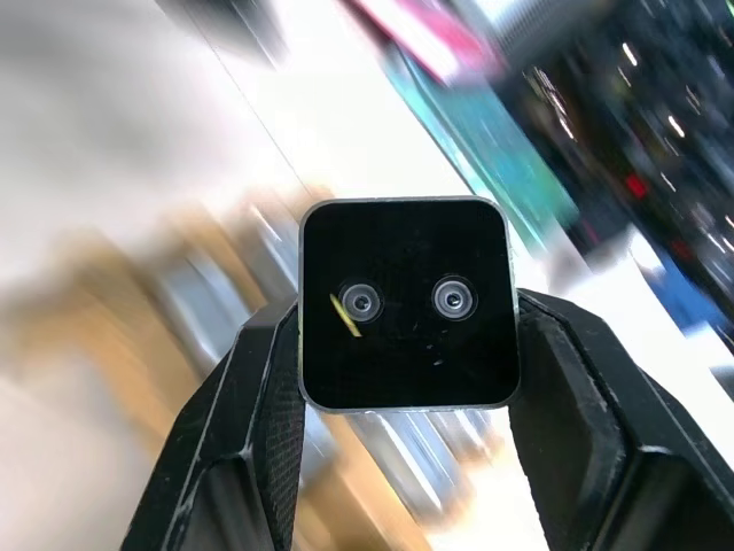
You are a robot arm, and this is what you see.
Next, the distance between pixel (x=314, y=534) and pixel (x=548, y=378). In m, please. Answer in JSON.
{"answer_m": 0.130}
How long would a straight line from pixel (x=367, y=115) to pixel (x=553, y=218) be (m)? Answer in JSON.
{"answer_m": 0.241}
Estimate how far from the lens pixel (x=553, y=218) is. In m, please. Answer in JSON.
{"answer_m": 0.508}
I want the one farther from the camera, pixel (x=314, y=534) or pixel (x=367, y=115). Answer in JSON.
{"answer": "pixel (x=367, y=115)"}
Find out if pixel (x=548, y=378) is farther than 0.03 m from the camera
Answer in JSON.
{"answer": true}
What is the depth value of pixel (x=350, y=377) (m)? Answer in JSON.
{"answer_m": 0.084}
